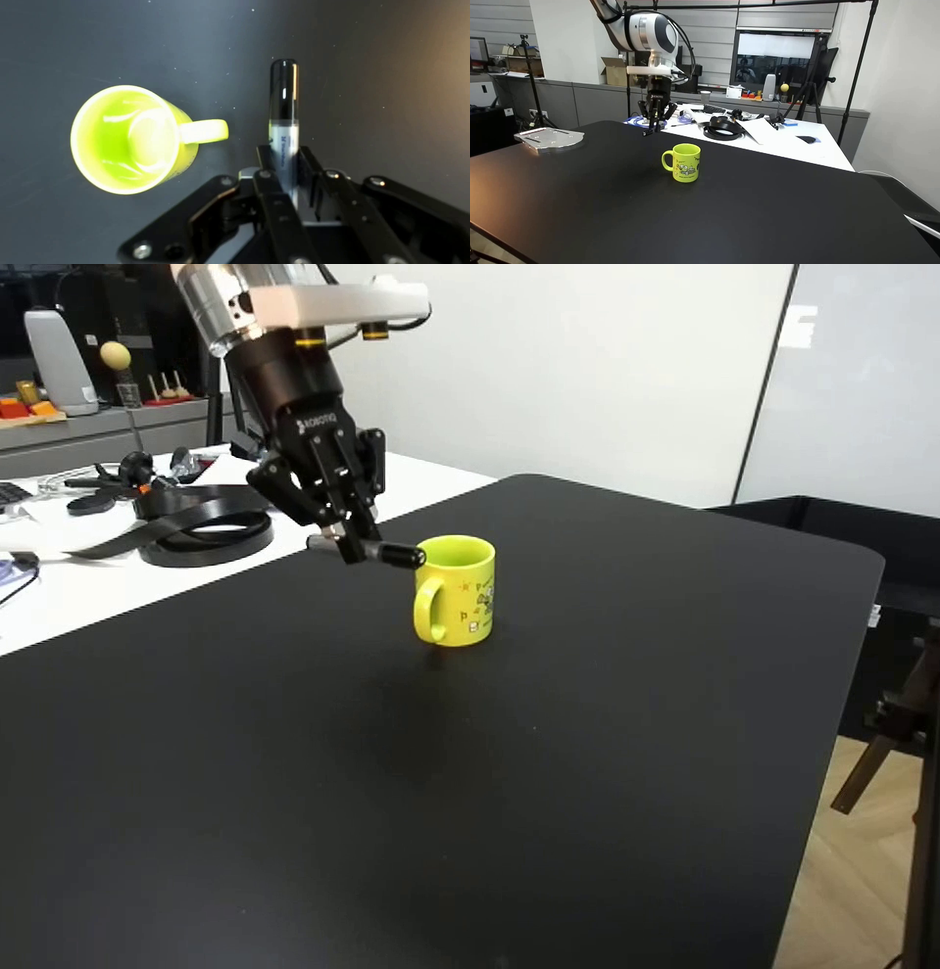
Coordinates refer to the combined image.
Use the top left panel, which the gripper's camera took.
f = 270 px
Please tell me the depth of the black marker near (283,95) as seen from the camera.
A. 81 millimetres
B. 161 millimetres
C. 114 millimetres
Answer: B. 161 millimetres
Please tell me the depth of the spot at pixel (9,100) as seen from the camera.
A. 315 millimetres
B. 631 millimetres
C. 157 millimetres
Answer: A. 315 millimetres
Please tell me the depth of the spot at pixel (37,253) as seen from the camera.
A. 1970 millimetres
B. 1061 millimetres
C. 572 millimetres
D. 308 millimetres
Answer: D. 308 millimetres
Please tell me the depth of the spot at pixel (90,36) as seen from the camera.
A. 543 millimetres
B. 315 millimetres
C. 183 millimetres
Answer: B. 315 millimetres
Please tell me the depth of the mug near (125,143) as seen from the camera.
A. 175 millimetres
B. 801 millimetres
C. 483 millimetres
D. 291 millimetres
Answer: D. 291 millimetres
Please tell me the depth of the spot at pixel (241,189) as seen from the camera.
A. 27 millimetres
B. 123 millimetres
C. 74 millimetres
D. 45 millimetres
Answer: B. 123 millimetres
